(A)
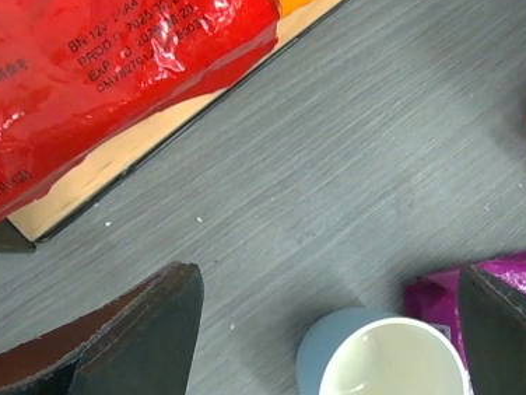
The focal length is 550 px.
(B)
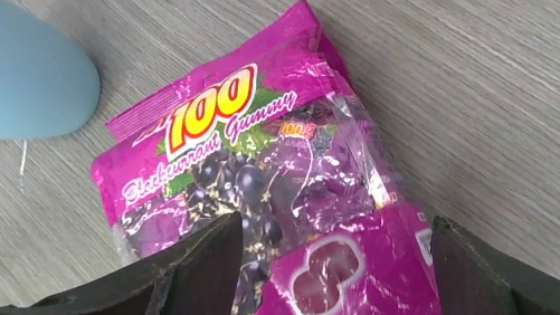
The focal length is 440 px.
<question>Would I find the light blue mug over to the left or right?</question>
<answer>left</answer>
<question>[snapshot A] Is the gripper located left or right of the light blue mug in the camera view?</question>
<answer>left</answer>
